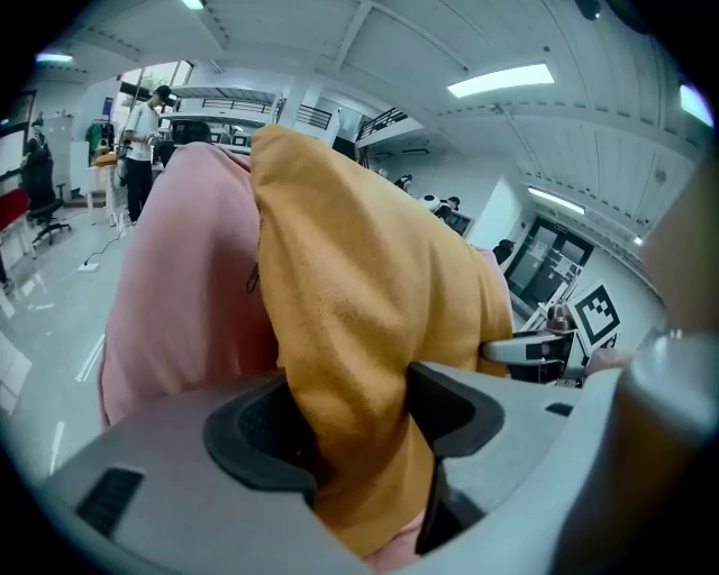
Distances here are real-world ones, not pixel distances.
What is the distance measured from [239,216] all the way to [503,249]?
9.466 ft

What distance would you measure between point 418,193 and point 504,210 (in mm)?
2186

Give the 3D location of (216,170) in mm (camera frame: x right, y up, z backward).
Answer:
(-143, 117, -122)

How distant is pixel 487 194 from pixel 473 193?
294 millimetres

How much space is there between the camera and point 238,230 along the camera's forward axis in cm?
13.4

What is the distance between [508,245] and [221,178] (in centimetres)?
291.8

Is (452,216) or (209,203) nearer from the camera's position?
(209,203)

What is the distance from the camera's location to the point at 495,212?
2761 mm

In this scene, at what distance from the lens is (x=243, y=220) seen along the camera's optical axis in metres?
0.138

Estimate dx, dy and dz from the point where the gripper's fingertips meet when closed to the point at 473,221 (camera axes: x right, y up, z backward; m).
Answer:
(2.282, 1.315, -2.746)

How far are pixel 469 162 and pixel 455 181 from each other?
53.5 cm

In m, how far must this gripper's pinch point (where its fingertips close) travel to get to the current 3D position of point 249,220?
0.166

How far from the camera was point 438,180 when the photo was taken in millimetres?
3541

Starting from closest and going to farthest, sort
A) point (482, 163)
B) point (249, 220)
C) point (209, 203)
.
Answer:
point (209, 203) < point (249, 220) < point (482, 163)

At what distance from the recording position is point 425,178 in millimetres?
3890

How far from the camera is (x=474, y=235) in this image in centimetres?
294.5

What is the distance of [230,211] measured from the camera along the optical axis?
128mm

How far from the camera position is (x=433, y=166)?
12.040ft

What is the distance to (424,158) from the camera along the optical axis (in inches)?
153.40

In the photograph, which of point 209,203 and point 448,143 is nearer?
point 209,203

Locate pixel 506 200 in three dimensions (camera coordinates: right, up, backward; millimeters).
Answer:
(3094, 1776, -2640)

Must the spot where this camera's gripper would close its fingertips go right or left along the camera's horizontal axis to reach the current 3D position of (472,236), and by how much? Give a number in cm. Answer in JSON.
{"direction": "right", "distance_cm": 228.8}

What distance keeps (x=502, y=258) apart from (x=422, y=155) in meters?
3.882

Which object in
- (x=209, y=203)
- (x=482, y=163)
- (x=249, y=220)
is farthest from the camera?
(x=482, y=163)

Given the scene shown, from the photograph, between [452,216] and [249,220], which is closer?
[249,220]

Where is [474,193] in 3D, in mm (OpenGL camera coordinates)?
(2387, 1876, -2807)
